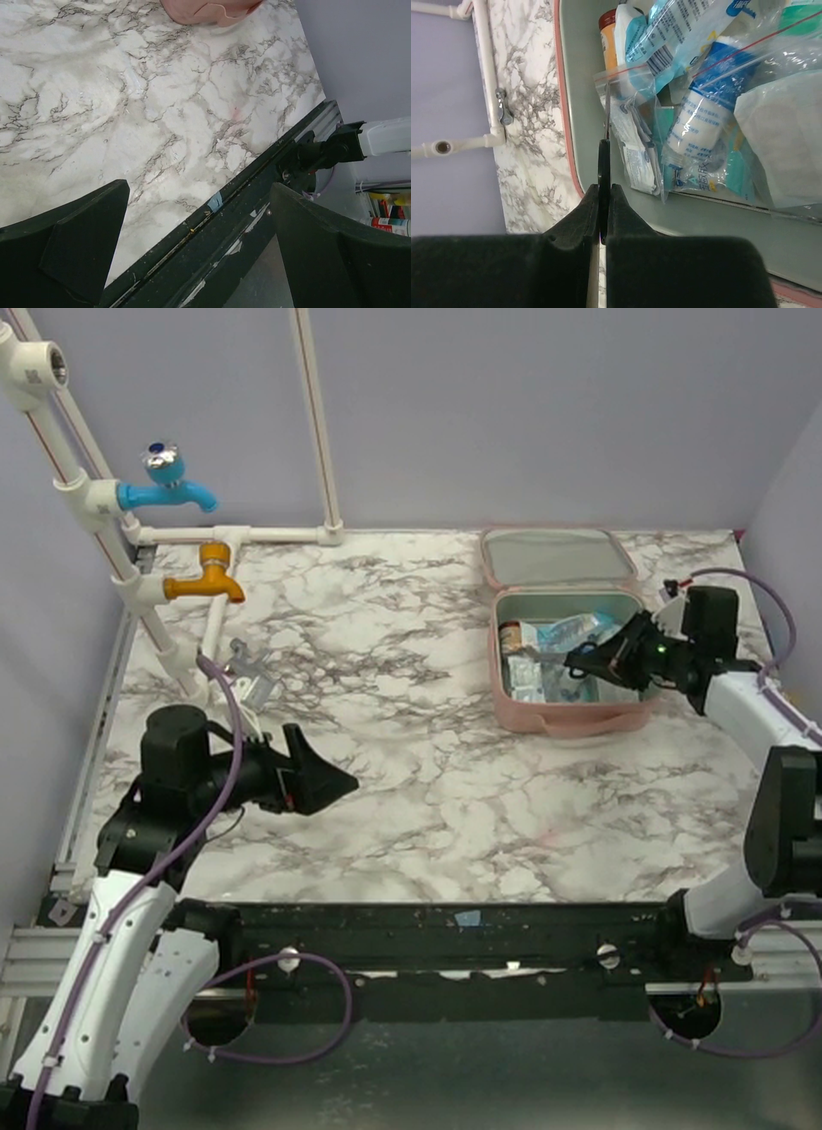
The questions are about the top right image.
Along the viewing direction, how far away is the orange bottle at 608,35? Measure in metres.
0.230 metres
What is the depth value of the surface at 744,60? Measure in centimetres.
14.5 centimetres
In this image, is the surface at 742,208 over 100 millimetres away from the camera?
Yes
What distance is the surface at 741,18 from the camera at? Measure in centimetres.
14.5 centimetres
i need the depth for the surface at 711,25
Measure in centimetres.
15.4 centimetres
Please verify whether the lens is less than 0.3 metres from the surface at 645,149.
Yes
